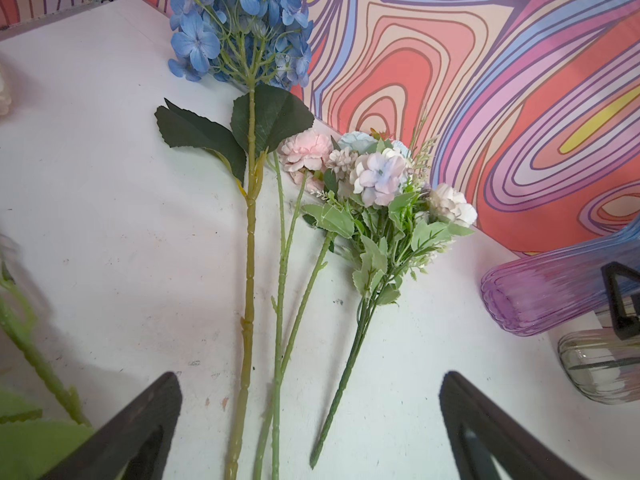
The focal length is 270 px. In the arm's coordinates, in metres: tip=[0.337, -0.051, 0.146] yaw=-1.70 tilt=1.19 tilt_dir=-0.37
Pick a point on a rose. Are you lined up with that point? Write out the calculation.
Rose: pixel (449, 207)
Spot straight below the gripper: (210, 425)
Gap right in the picture: about 0.174 m
Gap up in the picture: about 0.171 m
Picture right, in the arm's axes = (cos(yaw), sin(yaw)) = (cos(-1.70), sin(-1.70)) = (-0.129, -0.992)
Picture up, in the arm's axes = (-sin(yaw), cos(yaw)) = (0.992, -0.129)
Move = gap right * picture right + gap up * picture up = 0.174 * (-0.129, -0.992) + 0.171 * (0.992, -0.129) = (0.147, -0.195) m
Target = tip + move = (0.337, -0.051) + (0.147, -0.195) = (0.484, -0.246) m
Length of the move = sqrt(0.147^2 + (-0.195)^2) = 0.244 m
Lined up (within 0.02 m)? 0.244 >= 0.02, so no
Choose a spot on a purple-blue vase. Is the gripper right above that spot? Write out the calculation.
Purple-blue vase: pixel (543, 289)
Spot straight below the gripper: (210, 425)
Gap right in the picture: about 0.403 m
Gap up in the picture: about 0.154 m
Picture right, in the arm's axes = (cos(yaw), sin(yaw)) = (cos(-1.70), sin(-1.70)) = (-0.129, -0.992)
Picture up, in the arm's axes = (-sin(yaw), cos(yaw)) = (0.992, -0.129)
Move = gap right * picture right + gap up * picture up = 0.403 * (-0.129, -0.992) + 0.154 * (0.992, -0.129) = (0.101, -0.420) m
Target = tip + move = (0.337, -0.051) + (0.101, -0.420) = (0.438, -0.471) m
Length of the move = sqrt(0.101^2 + (-0.420)^2) = 0.432 m
Lined up (within 0.02 m)? 0.432 >= 0.02, so no
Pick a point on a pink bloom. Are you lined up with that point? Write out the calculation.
Pink bloom: pixel (305, 149)
Spot straight below the gripper: (210, 425)
Gap right in the picture: about 0.046 m
Gap up in the picture: about 0.264 m
Picture right, in the arm's axes = (cos(yaw), sin(yaw)) = (cos(-1.70), sin(-1.70)) = (-0.129, -0.992)
Picture up, in the arm's axes = (-sin(yaw), cos(yaw)) = (0.992, -0.129)
Move = gap right * picture right + gap up * picture up = 0.046 * (-0.129, -0.992) + 0.264 * (0.992, -0.129) = (0.256, -0.080) m
Target = tip + move = (0.337, -0.051) + (0.256, -0.080) = (0.593, -0.131) m
Length of the move = sqrt(0.256^2 + (-0.080)^2) = 0.268 m
Lined up (within 0.02 m)? 0.268 >= 0.02, so no
